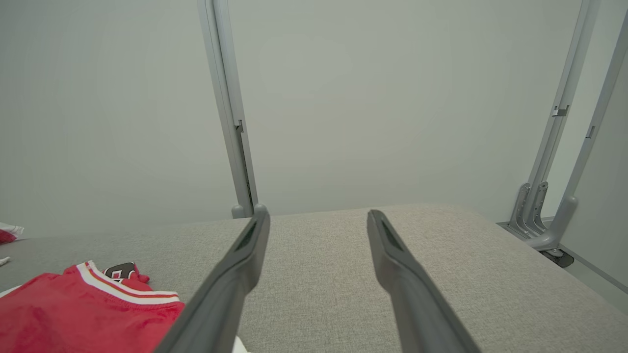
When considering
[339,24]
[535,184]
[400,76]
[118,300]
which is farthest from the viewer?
[535,184]

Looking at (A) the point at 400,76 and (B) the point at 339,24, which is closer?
(B) the point at 339,24

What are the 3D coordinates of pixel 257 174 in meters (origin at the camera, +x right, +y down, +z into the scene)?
(-0.177, -0.073, 0.761)

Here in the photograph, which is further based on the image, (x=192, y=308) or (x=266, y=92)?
(x=266, y=92)

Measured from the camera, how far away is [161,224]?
806 millimetres

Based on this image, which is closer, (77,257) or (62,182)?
(77,257)

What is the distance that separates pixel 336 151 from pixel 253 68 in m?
0.324

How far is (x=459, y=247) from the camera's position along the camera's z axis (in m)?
0.341

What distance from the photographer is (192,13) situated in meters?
0.578

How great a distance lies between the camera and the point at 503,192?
2.834 ft

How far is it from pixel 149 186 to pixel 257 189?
33.3 centimetres

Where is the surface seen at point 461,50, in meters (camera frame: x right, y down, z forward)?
(0.410, -0.409, 0.656)

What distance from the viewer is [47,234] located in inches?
30.96

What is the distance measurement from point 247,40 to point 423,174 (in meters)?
0.655

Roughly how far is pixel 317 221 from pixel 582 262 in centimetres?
87.0

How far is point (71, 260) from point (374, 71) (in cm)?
75.5

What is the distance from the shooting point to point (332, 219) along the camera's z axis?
0.440 m

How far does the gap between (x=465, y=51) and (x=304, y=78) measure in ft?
1.500

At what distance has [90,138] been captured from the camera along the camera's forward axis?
675mm

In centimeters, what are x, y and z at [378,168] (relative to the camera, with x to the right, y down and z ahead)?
(21.0, -9.2, 78.5)

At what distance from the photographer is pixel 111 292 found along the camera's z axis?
0.239 m

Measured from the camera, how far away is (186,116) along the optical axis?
67.6 centimetres

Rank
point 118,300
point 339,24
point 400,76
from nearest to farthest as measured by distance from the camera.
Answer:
point 118,300 < point 339,24 < point 400,76
